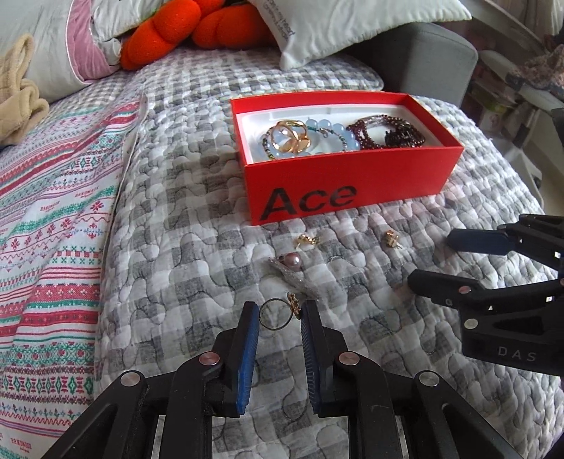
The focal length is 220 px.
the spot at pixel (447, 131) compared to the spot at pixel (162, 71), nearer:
the spot at pixel (447, 131)
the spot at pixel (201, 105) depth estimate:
0.309 meters
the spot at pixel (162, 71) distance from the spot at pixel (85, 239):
0.437 meters
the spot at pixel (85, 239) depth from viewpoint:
0.224 meters
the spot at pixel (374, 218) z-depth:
0.199 meters
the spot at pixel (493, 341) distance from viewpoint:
0.079 meters
